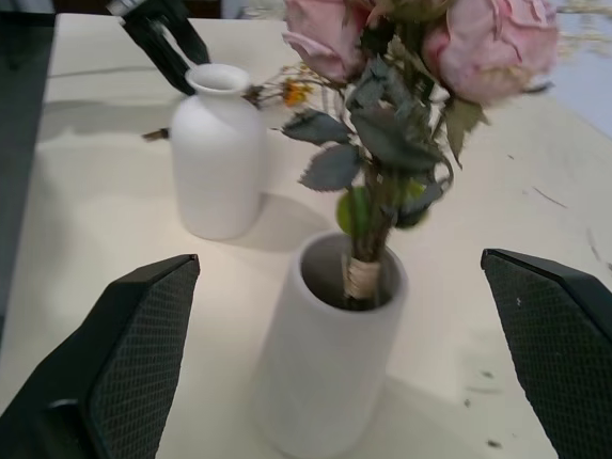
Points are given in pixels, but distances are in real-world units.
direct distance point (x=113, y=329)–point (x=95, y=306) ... 0.008 meters
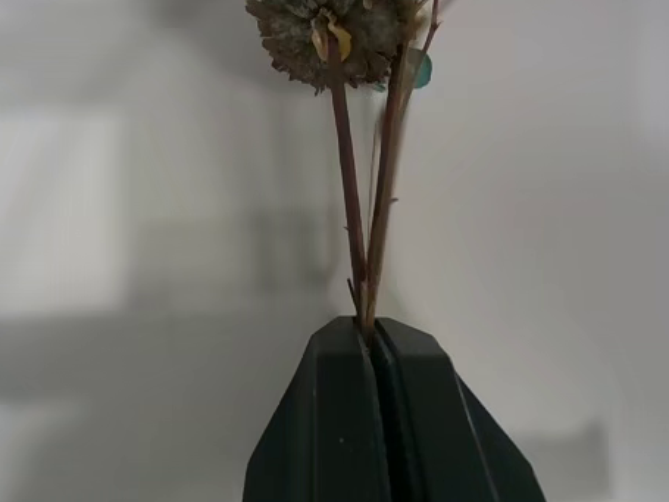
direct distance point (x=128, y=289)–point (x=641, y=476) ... 0.110 meters
